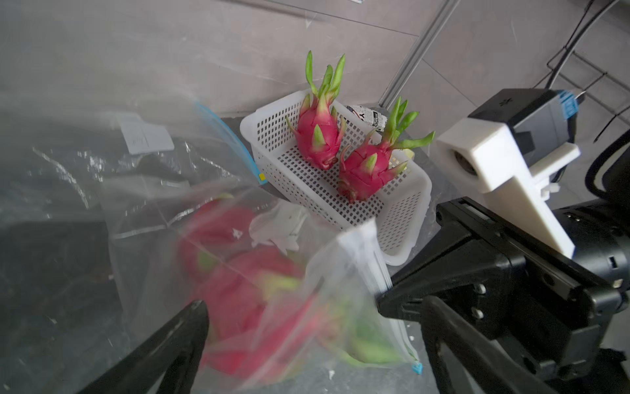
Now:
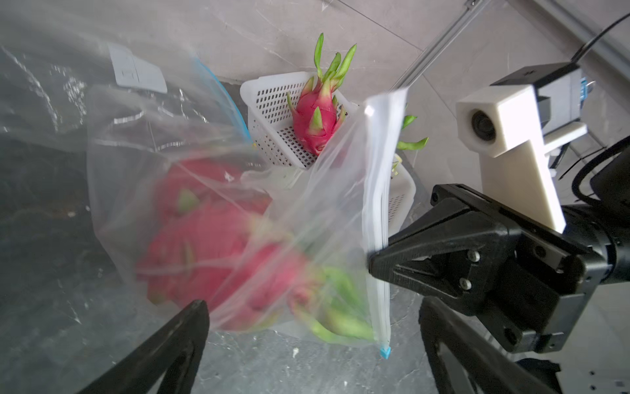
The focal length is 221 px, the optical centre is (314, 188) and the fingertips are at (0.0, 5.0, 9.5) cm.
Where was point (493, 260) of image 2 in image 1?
[500, 290]
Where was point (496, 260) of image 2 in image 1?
[504, 290]
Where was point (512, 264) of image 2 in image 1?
[522, 292]
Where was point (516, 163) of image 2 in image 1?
[509, 192]
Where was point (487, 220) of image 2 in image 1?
[488, 252]
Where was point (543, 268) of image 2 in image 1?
[554, 296]
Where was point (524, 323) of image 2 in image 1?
[542, 353]
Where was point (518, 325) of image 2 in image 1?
[535, 356]
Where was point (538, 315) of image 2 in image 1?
[554, 346]
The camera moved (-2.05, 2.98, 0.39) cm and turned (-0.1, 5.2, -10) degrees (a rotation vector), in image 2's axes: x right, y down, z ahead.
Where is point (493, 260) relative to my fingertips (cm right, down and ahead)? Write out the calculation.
Match in image 1: (500, 290)
Lens distortion: small
Corrected for the turn = (500, 290) rotated by (0.1, -5.2, 10) degrees = (449, 310)
Shift in y = 310 - 260 = 50 px
Pixels from centre = 310 - 188 = 122 px
Depth = (focal length × move down - pixels from centre × move ahead) / shift = (221 × 2.98 - 122 × 0.39) / 50 = (658.58 - 47.58) / 50 = 611 / 50 = 12.2 cm
Right of the camera ≈ 9.9 cm
Down from the camera ≈ 3.7 cm
From the fingertips = (right, down, depth) - fingertips = (9.9, 3.7, 12.2) - (0.0, 5.0, 9.5) = (9.9, -1.3, 2.7) cm
Between the fingers? no
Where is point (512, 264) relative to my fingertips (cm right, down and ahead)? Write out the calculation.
Match in image 1: (522, 292)
Lens distortion: small
Corrected for the turn = (522, 292) rotated by (0.1, -5.2, 10) degrees = (468, 314)
Shift in y = 314 - 264 = 50 px
Pixels from centre = 314 - 188 = 126 px
Depth = (focal length × move down - pixels from centre × move ahead) / shift = (221 × 2.98 - 126 × 0.39) / 50 = (658.58 - 49.14) / 50 = 609.44 / 50 = 12.2 cm
Right of the camera ≈ 11.0 cm
Down from the camera ≈ 4.0 cm
From the fingertips = (right, down, depth) - fingertips = (11.0, 4.0, 12.2) - (0.0, 5.0, 9.5) = (11.0, -1.0, 2.7) cm
Between the fingers? no
